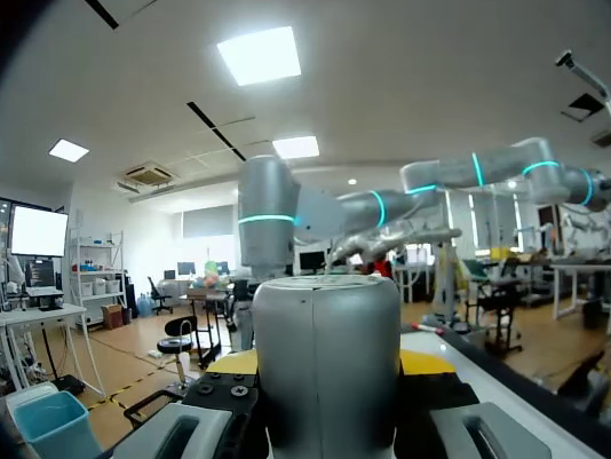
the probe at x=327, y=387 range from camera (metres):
0.06
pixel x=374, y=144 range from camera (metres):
3.36
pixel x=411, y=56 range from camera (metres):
1.55
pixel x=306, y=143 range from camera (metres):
3.27
